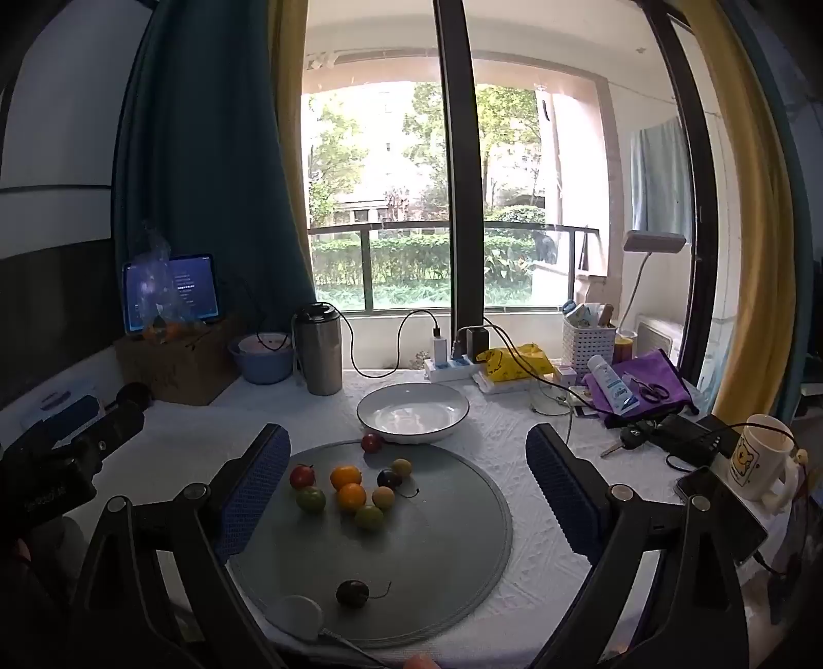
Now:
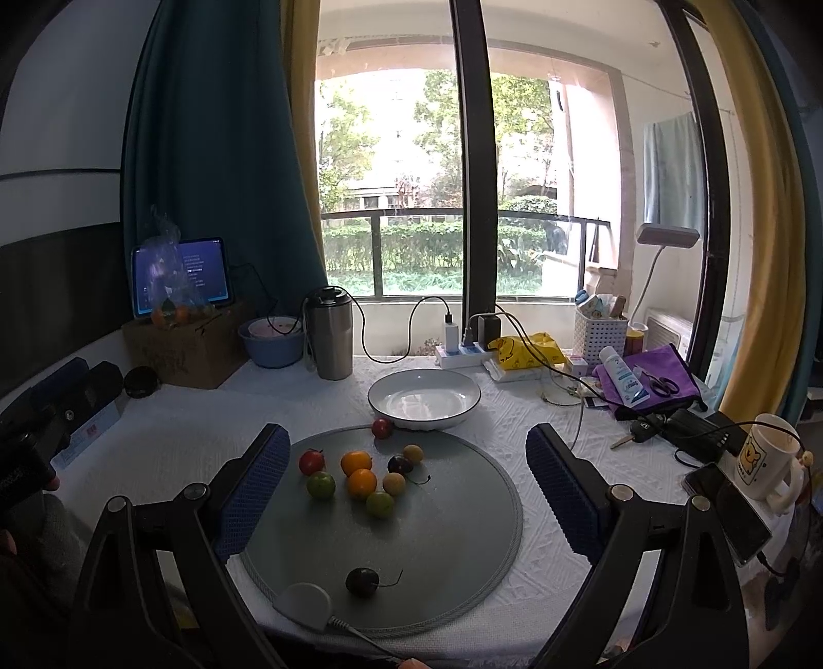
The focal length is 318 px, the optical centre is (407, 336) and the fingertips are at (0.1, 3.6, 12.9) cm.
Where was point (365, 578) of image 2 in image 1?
[355, 590]
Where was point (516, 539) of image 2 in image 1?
[505, 549]
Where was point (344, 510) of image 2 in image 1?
[334, 523]
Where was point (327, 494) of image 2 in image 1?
[318, 508]
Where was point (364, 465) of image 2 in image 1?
[354, 480]
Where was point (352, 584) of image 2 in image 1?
[342, 596]
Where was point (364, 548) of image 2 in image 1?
[354, 561]
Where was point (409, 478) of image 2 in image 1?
[398, 491]
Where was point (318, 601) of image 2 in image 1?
[309, 613]
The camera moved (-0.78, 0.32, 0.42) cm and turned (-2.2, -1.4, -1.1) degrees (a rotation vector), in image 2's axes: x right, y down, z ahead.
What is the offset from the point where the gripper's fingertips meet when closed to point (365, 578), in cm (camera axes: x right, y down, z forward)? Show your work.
In image 1: (355, 590)
Lens distortion: too large to triangulate
Estimated depth ≈ 19.8 cm
Right of the camera ≈ -3.3 cm
Down from the camera ≈ 19.3 cm
Offset = (right, down, depth) − fingertips = (-3.3, 19.3, 19.8) − (0.1, 3.6, 12.9) = (-3.4, 15.7, 6.9) cm
Would the fingertips close on that exact spot? no
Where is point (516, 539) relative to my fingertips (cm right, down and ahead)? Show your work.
In image 1: (505, 549)
Lens distortion: too large to triangulate
Estimated depth ≈ 25.0 cm
Right of the camera ≈ 10.6 cm
Down from the camera ≈ 19.7 cm
Offset = (right, down, depth) − fingertips = (10.6, 19.7, 25.0) − (0.1, 3.6, 12.9) = (10.5, 16.1, 12.1) cm
Would the fingertips close on that exact spot? no
